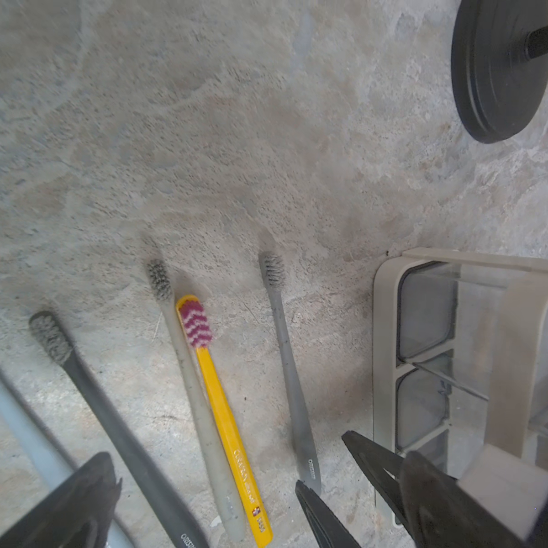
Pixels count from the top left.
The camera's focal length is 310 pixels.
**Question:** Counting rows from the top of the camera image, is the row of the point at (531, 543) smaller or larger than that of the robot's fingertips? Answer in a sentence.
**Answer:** The row number is larger for the point at (531, 543).

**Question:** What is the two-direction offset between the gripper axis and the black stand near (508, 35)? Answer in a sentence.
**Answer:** Aligning the claw with the black stand near (508, 35) in the tool frame takes 17.4 cm right and 13.9 cm up.

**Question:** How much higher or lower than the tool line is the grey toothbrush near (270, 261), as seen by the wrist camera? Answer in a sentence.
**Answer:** The tool-frame vertical offset from the gripper line to the grey toothbrush near (270, 261) comes out to 2.0 cm up.

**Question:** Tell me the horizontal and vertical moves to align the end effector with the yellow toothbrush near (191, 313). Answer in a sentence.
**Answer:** Lining the jaws up with the yellow toothbrush near (191, 313) requires a translation of 3.2 cm left and 1.3 cm up.

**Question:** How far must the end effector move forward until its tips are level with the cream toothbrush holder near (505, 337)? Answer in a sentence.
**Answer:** Looking down the gripper's axis, the fingertips are behind the cream toothbrush holder by 6.2 cm.

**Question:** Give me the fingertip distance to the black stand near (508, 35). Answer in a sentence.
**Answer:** Distance from the claw tips to the black stand near (508, 35) is estimated at 30.1 cm.

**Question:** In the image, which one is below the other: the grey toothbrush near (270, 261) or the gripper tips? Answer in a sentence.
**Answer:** In the image, the gripper tips are below the grey toothbrush near (270, 261).

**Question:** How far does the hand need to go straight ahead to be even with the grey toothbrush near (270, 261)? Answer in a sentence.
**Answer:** Moving straight along its axis, the tool tip reaches the level of the grey toothbrush near (270, 261) after 10.3 cm.

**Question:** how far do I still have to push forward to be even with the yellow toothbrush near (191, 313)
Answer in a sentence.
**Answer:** The approach-axis offset between the TCP and the yellow toothbrush near (191, 313) is 6.1 cm.

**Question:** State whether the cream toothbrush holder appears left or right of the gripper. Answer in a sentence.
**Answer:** Relative to my fingers, the cream toothbrush holder is on my right.

